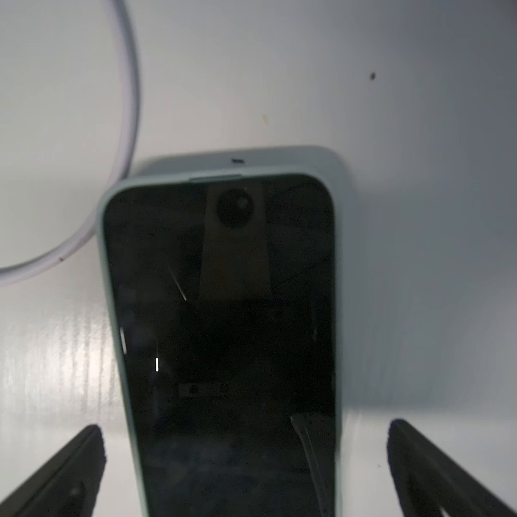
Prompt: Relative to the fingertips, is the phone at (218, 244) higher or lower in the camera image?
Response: Higher

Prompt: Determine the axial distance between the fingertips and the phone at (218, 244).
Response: 2.1 centimeters

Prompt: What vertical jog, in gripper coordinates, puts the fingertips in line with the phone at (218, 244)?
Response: Up by 5.3 centimeters

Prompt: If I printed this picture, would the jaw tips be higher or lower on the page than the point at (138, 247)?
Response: Lower

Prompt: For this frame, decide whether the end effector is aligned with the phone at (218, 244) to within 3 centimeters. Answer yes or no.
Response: No

